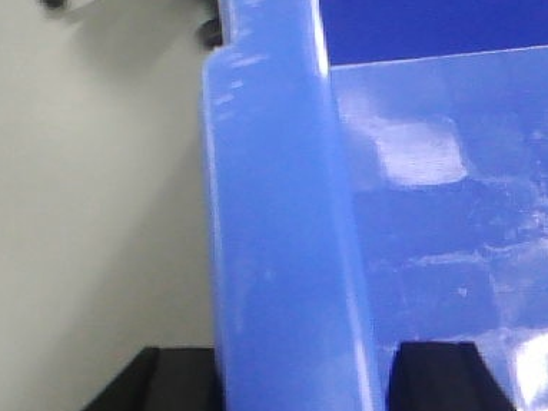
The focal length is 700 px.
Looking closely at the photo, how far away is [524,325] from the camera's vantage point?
269 millimetres

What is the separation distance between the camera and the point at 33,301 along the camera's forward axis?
116.0 cm

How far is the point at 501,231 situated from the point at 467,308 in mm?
38

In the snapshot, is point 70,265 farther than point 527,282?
Yes

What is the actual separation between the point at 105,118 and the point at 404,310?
101.8 centimetres

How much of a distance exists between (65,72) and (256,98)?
1.16 metres

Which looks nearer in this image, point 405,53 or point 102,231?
point 405,53

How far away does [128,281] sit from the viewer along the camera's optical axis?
1220mm

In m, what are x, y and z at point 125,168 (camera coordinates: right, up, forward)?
(-0.260, 0.065, 1.244)

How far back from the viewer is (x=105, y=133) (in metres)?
1.21

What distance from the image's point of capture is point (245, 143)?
0.320 feet

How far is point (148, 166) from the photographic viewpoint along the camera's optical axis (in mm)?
1271

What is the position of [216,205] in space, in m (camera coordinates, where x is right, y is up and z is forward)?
(-0.008, 0.000, 0.098)

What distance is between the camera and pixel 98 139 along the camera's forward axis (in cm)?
119.8

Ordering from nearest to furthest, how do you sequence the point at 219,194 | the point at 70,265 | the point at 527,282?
the point at 219,194 → the point at 527,282 → the point at 70,265

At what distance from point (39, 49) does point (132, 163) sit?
0.24 metres

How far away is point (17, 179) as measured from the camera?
116.4 cm

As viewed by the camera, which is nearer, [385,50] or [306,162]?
[306,162]

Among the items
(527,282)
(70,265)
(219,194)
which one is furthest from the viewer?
(70,265)

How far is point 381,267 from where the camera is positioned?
279 mm

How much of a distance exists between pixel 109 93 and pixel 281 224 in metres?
1.18

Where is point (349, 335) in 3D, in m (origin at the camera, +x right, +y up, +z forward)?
(0.011, -0.019, 0.106)
